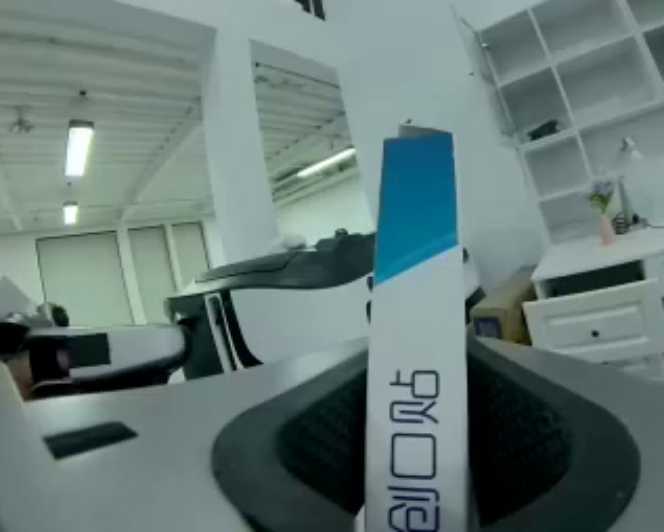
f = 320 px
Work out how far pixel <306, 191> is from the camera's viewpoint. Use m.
Close to 6.230 m.
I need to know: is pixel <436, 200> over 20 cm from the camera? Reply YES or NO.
NO
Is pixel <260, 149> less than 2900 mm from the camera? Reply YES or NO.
YES
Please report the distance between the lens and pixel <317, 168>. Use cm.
It's roughly 503.0 cm from the lens.
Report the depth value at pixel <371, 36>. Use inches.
Roughly 72.3 in from the viewpoint.
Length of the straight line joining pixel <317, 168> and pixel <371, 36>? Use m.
About 3.228 m.
